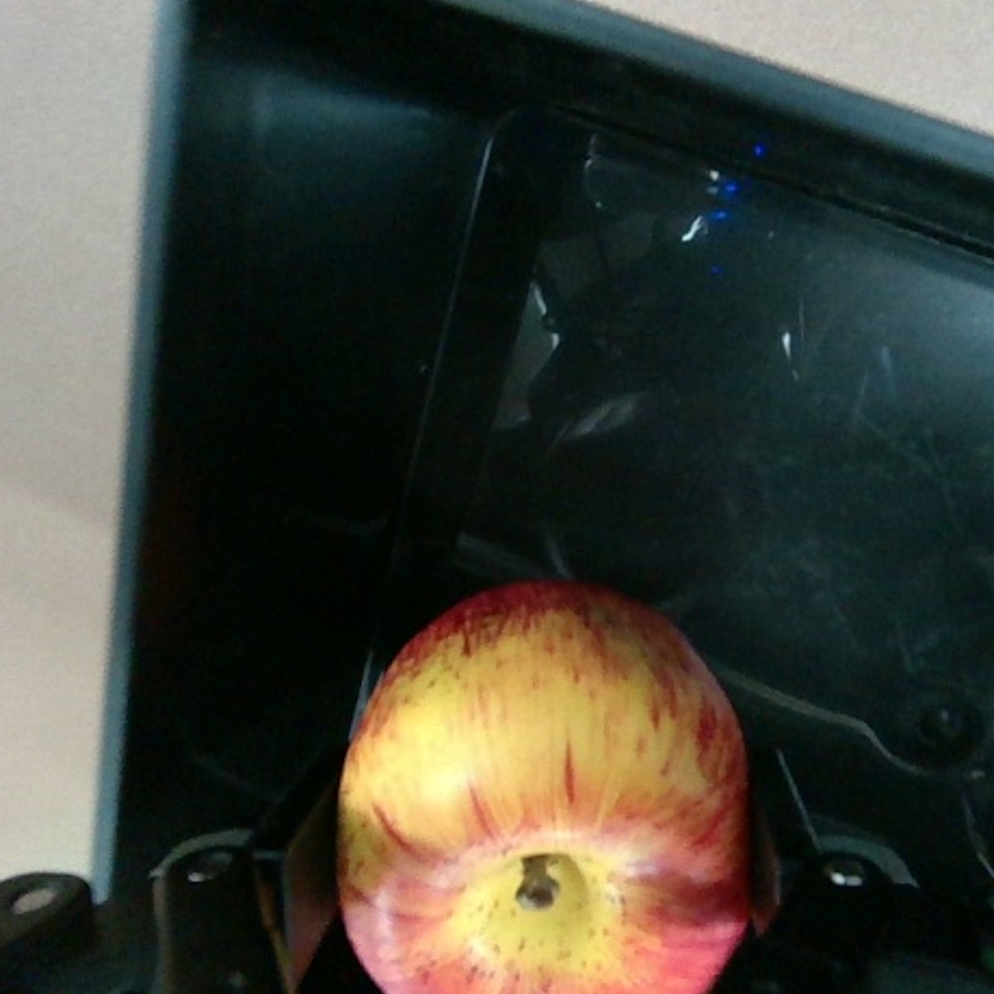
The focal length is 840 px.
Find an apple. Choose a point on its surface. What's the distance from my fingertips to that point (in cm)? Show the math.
Where the fingertips would meet: at (549, 807), depth ≈ 16.4 cm
Apple: at (544, 826), depth ≈ 12.1 cm
Forward = object depth - fingertip depth = 12.1 - 16.4 = -4.3 cm
Right of the fingertips ≈ 0.2 cm
Down from the fingertips ≈ -1.4 cm
Straight-line distance = √(forward² + right² + down²) = √((-4.3)² + 0.2² + (-1.4)²) = 4.5 cm
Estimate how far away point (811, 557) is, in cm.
20.4
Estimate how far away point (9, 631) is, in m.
0.26
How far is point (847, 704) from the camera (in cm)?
21.7
